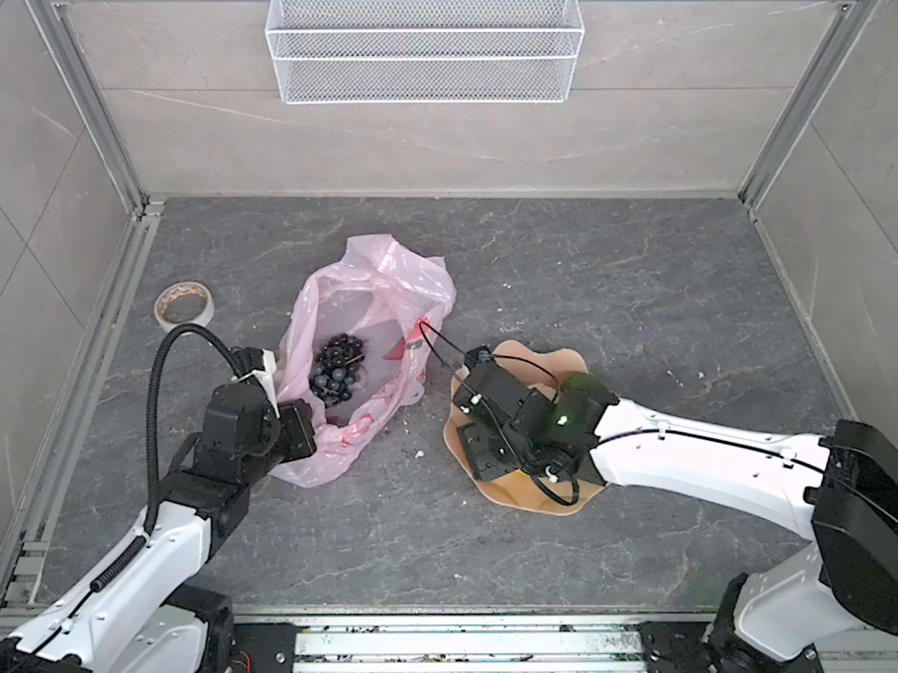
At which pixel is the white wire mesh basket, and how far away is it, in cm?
(328, 51), 95.6 cm
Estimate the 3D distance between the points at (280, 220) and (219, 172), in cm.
15.4
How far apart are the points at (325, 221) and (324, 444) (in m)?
0.473
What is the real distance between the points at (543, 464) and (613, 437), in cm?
7.7
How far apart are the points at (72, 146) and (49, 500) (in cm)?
54.8
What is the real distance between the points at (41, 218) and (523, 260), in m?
0.774
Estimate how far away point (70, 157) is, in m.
1.052
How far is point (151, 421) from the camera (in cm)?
62.6
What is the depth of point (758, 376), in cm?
99.6
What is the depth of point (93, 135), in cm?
111.3
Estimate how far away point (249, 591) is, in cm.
80.2
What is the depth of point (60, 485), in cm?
90.5
